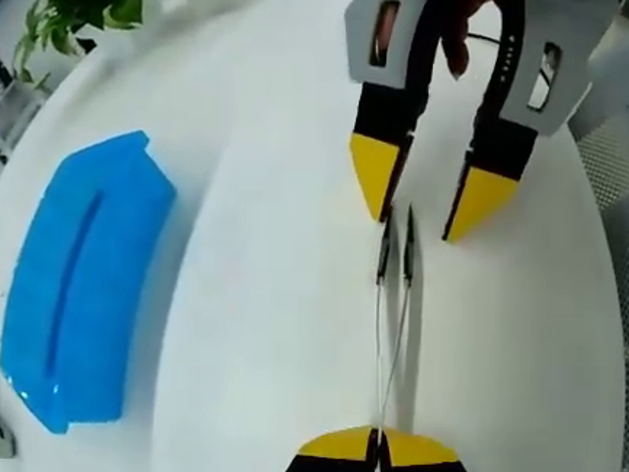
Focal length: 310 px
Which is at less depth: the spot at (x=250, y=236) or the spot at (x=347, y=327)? the spot at (x=347, y=327)
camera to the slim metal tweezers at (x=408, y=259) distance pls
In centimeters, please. about 13.8 cm
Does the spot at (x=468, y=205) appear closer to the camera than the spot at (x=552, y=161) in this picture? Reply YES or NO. YES
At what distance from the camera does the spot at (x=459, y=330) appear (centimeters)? about 11.9 cm
